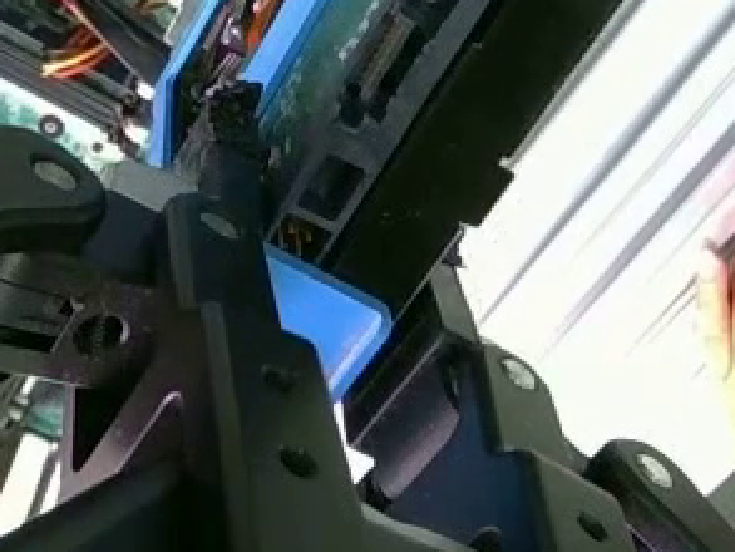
If you stretched a string from the point at (349, 420) straight to the point at (550, 292), how long would it be, in meters?
Answer:
0.384
Distance from the point at (583, 91) to the point at (721, 269), in meters?
Answer:
0.114
Distance of the point at (721, 269) from the lens, in meters?
Answer:
0.502
Range to the point at (583, 91), in meters?
Answer:
0.464
I'd like the distance from the camera to the point at (457, 387). I need it in meters.
Answer:
0.130
Find the distance between the point at (550, 292) and the camera. I need it in meters.
Answer:
0.515
Let me know the depth of the point at (349, 420). I need it in meters.
Answer:
0.143
